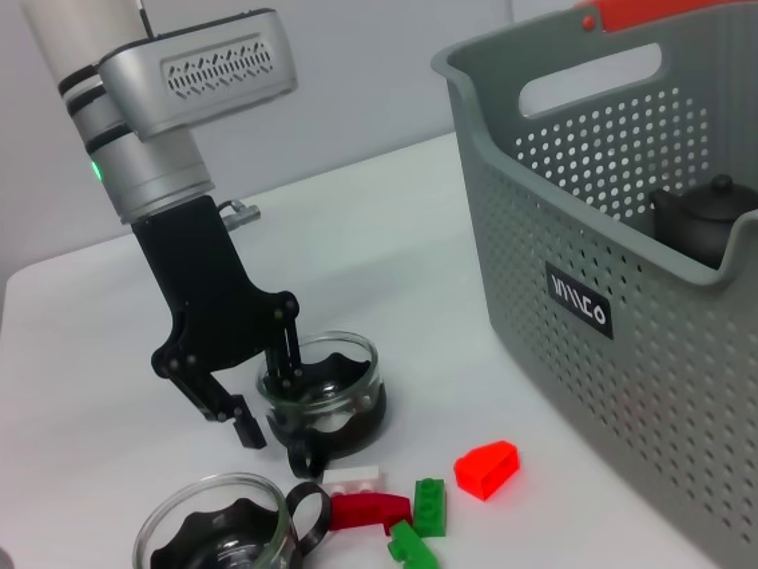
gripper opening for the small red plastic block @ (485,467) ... 1 in
